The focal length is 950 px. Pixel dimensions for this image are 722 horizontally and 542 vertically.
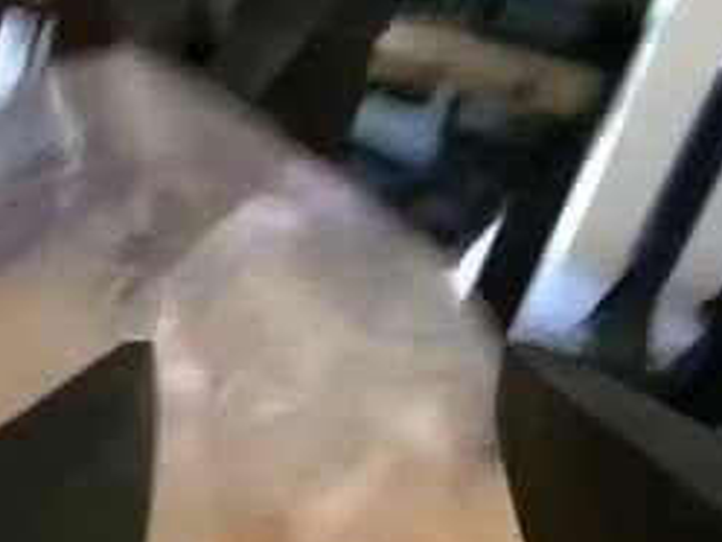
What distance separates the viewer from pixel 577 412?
0.088 m

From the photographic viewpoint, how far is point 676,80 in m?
3.249

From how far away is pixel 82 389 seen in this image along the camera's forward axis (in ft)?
0.288

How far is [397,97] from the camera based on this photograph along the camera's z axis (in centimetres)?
22.2

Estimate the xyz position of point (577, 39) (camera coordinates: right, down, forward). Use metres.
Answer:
(0.046, -0.050, 0.210)

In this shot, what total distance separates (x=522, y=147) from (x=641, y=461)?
0.530 ft

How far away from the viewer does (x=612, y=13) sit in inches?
8.02

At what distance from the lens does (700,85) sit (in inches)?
127.35

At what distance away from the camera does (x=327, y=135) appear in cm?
20.2

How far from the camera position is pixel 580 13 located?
8.07 inches

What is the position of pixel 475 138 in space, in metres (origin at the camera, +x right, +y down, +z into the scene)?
(0.027, -0.032, 0.234)

